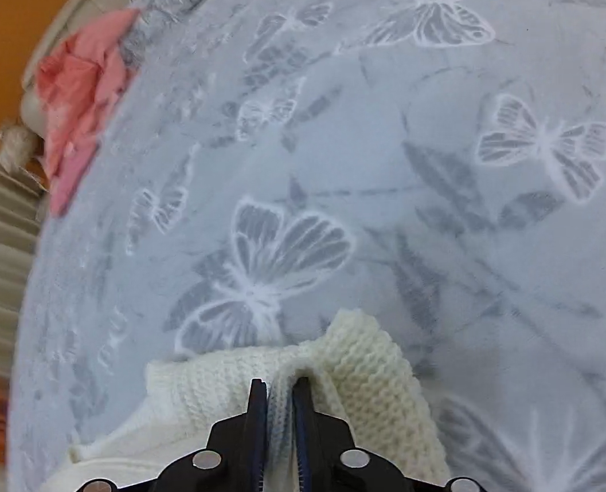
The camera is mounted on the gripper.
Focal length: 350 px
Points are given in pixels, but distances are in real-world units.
The estimated distance from point (488, 289) to point (368, 435) is 72 millimeters.
The depth of point (26, 319) is 730 millimeters.
The camera is separated from point (521, 272) by 117 millimeters.
In camera coordinates, point (198, 127) has a depth of 371 millimeters.
